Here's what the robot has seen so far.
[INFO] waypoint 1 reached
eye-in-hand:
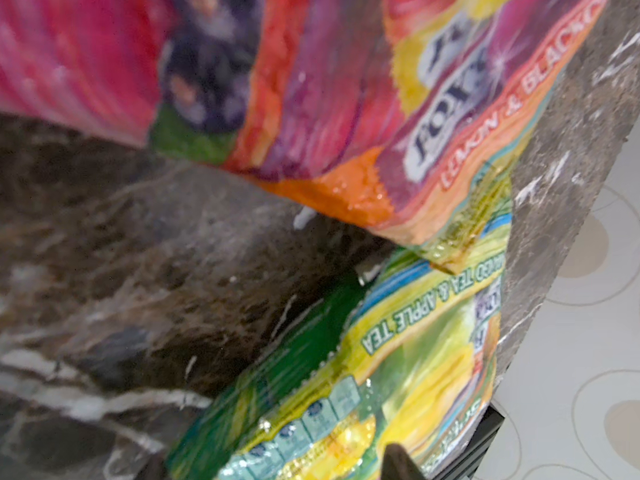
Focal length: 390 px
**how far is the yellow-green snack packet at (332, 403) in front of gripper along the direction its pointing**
1.0 centimeters

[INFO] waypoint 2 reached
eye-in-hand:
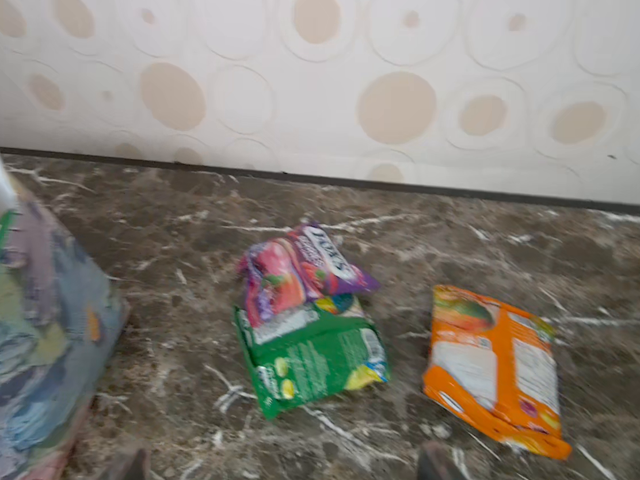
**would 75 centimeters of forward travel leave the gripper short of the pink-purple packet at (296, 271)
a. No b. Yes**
a

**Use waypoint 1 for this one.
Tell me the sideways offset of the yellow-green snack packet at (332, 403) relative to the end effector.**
right by 1.4 centimeters

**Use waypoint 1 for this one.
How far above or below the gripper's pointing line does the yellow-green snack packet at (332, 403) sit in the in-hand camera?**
up by 1.0 centimeters

